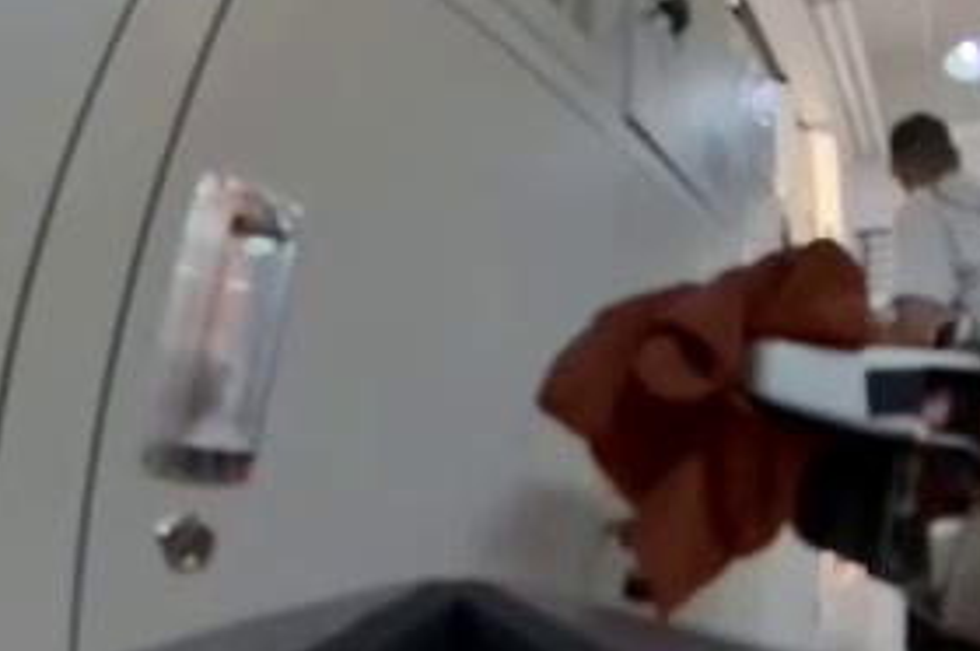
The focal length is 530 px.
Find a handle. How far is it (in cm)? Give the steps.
Pixel: (225, 327)
Edge pixels: (161, 319), (281, 343)
Size in pixels = sqrt((281 - 161)^2 + (343 - 319)^2) = 122 px
Real size ≈ 4.5 cm
Distance = focal length * real size / size in pixels = 530 * 4.5 / 122 = 19.5 cm
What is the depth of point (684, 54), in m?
0.497
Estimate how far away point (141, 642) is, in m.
0.154
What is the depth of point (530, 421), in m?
0.303
